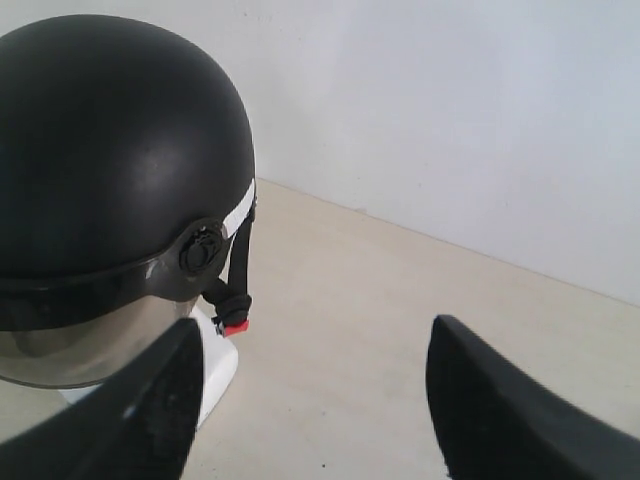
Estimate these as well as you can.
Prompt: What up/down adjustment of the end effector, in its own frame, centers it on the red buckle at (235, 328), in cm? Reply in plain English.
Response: Move the gripper 18.1 centimeters down.

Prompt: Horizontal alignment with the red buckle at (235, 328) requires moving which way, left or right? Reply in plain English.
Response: Left, I think.

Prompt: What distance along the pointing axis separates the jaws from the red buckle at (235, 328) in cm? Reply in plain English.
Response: About 28.6 centimeters along the axis.

